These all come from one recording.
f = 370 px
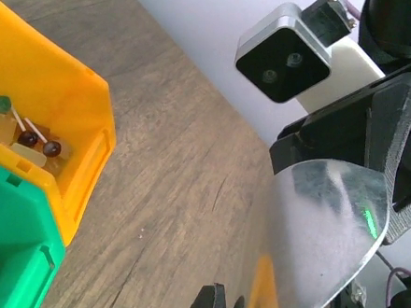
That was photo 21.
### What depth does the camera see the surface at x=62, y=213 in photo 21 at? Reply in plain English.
About 24.3 centimetres.

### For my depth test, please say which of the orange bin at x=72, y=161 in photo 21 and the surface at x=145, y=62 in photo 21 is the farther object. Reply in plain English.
The surface at x=145, y=62 in photo 21 is further.

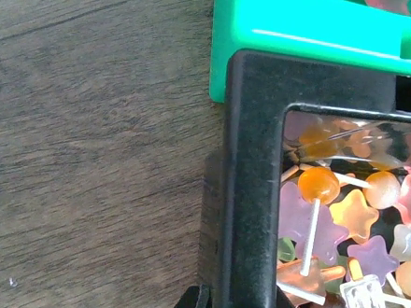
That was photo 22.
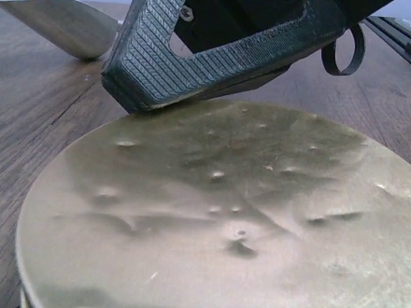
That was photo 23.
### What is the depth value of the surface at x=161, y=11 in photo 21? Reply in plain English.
64.2 centimetres or so.

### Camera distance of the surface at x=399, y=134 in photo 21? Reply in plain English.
The camera is 16.1 centimetres from the surface at x=399, y=134 in photo 21.

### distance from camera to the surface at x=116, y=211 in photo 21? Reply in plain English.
It's 34.8 centimetres away.

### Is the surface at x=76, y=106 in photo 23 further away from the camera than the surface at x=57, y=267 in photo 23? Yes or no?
Yes

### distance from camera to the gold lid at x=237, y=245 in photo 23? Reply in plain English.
Approximately 5.3 centimetres.

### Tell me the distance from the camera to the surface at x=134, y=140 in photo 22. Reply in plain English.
It's about 13.6 centimetres away.

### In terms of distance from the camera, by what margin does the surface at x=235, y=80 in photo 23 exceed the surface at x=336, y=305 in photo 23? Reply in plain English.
My estimate is 5.9 centimetres.

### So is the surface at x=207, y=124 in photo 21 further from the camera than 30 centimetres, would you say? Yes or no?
Yes

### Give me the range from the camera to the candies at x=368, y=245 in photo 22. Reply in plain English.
I'd say 13.5 centimetres.

